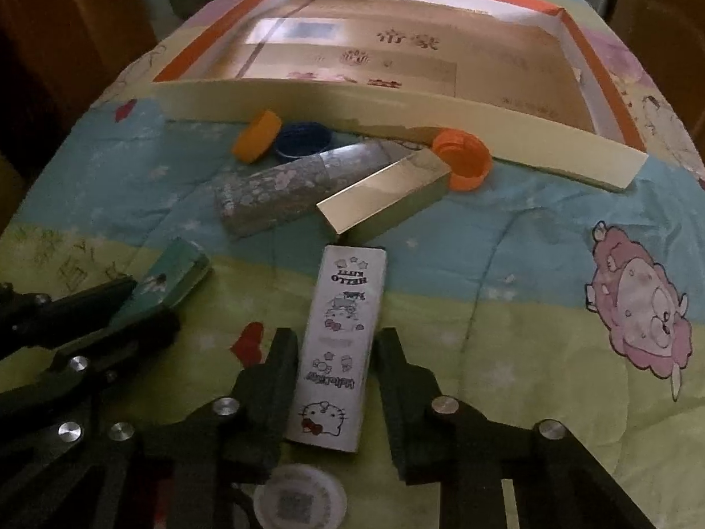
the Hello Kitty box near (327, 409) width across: 0.02 m
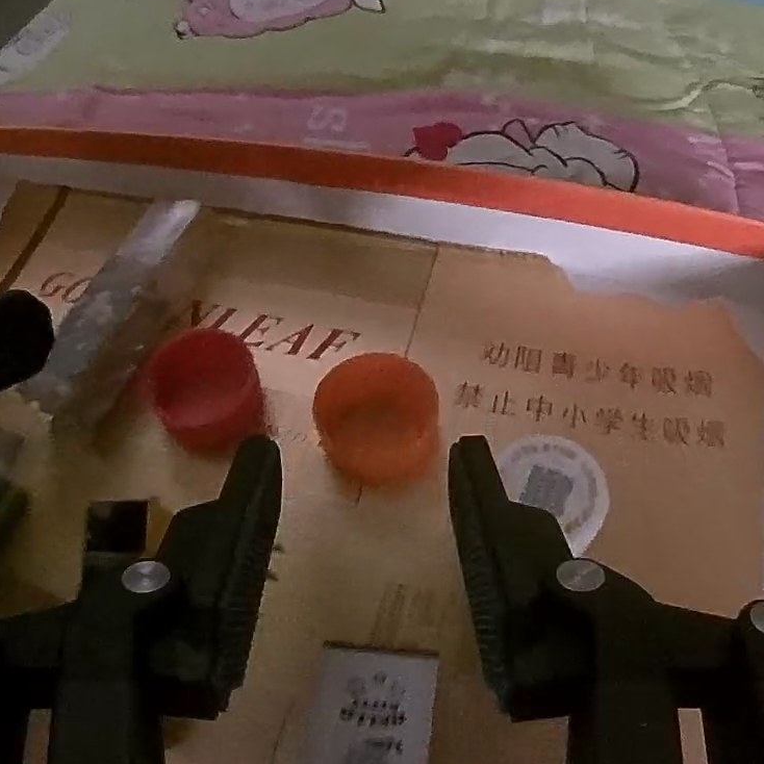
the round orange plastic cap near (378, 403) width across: 0.03 m
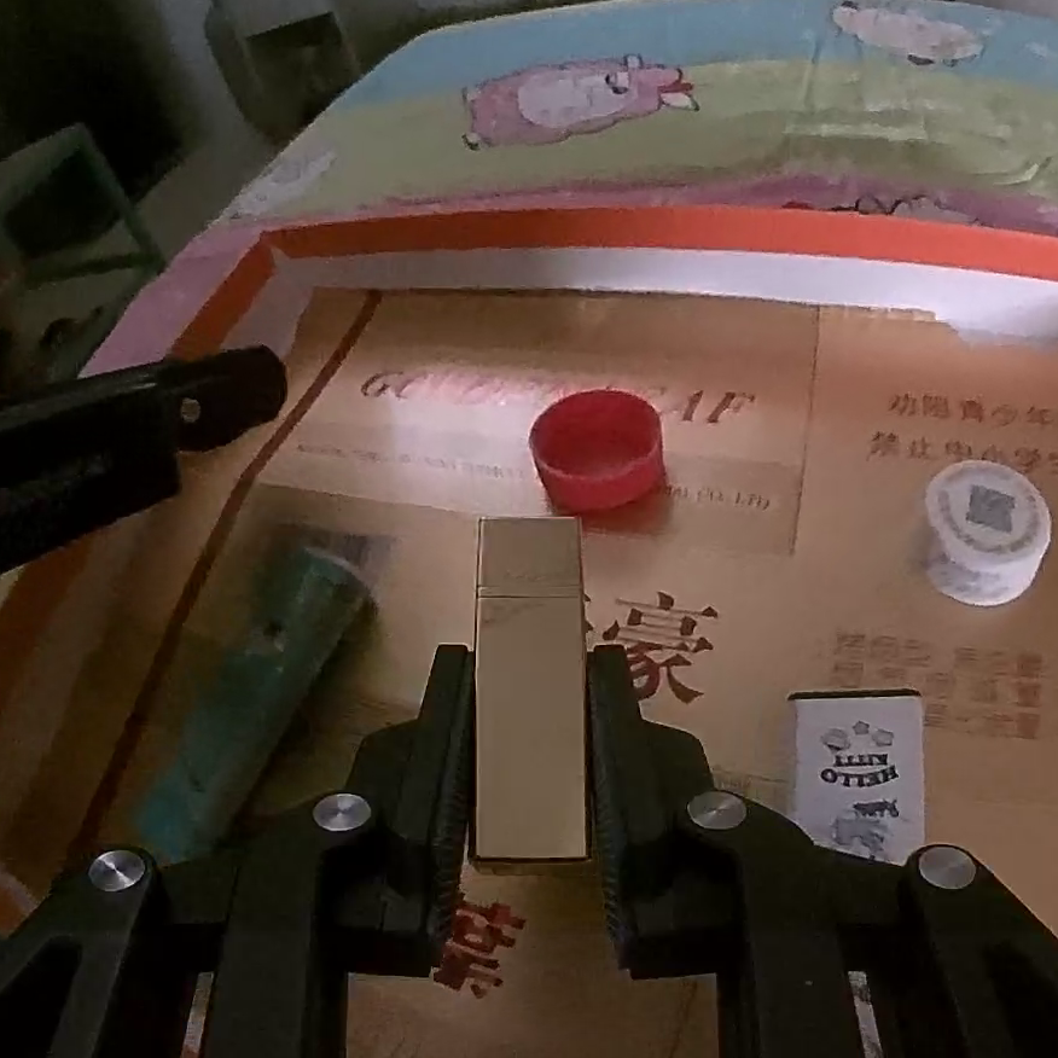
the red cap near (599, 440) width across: 0.03 m
